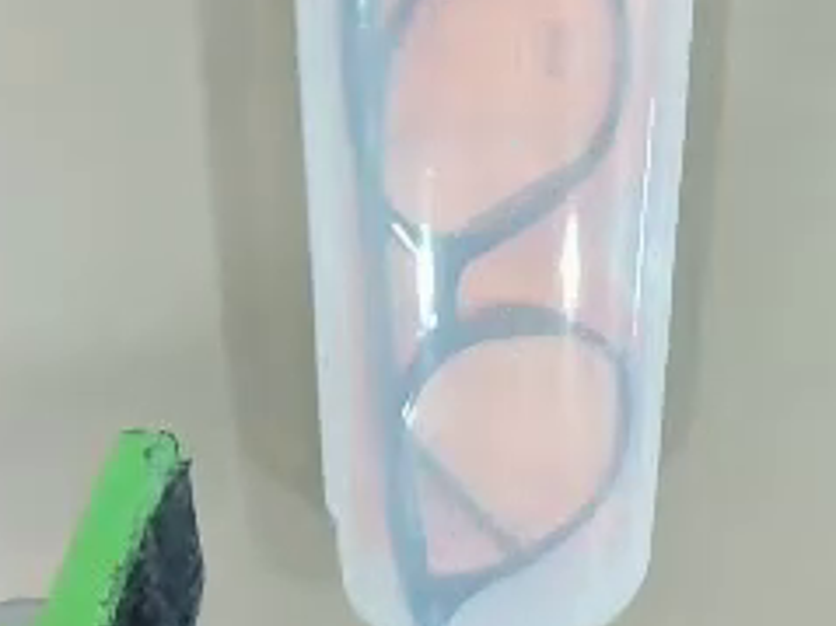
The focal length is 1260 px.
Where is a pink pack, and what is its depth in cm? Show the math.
Position in the image: (491, 208)
Edges: (306, 213), (676, 230)
Apparent span = √((676 - 306)² + (230 - 213)²) = 370 px
Real span ≈ 6.9 cm
Distance from the camera = focal length × real span / apparent span = 1260 × 6.9 / 370 = 23.5 cm
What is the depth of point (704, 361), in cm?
25.2
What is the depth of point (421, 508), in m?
0.243
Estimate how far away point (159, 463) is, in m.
0.130
